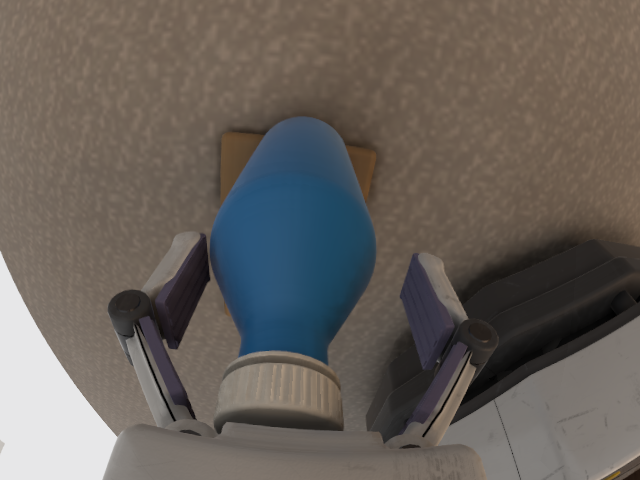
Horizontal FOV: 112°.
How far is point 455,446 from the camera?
51 millimetres

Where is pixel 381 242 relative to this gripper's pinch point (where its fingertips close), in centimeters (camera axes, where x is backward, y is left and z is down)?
(-18.0, -6.6, -1.1)

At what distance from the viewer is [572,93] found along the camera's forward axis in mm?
225

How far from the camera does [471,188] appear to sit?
283mm

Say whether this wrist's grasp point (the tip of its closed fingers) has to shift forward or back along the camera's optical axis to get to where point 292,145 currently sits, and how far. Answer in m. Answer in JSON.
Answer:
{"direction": "forward", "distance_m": 0.021}

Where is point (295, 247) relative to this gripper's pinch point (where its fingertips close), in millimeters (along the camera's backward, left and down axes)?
(35, 2, -11)

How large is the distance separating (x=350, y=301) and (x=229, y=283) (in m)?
0.041

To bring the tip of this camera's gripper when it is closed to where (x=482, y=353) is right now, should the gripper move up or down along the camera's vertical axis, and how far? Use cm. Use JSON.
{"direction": "down", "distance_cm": 2.2}

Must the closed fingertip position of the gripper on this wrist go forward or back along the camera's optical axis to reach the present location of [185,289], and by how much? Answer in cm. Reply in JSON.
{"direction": "back", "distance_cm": 2.5}

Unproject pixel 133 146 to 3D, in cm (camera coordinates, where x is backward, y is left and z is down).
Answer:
(-26.0, 17.3, -8.7)

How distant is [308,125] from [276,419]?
7.15 inches

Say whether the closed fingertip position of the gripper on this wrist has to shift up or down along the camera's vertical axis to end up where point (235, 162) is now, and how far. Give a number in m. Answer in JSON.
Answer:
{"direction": "up", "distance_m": 0.077}

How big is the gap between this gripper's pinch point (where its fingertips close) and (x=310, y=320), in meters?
0.047

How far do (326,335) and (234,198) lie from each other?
0.061 m

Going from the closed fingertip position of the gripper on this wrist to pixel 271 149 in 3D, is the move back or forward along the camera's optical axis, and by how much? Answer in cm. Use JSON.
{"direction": "forward", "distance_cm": 2.2}

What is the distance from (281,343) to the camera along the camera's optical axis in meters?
0.079

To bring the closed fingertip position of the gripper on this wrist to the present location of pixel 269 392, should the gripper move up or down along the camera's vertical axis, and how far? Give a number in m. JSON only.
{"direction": "down", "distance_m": 0.019}

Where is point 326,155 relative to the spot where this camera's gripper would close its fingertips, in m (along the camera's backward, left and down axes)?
(-0.017, -0.008, -0.054)

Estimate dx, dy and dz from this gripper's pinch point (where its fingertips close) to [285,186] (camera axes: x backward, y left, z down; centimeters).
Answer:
(2.2, 0.7, -3.2)

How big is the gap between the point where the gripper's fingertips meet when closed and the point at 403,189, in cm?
18.0
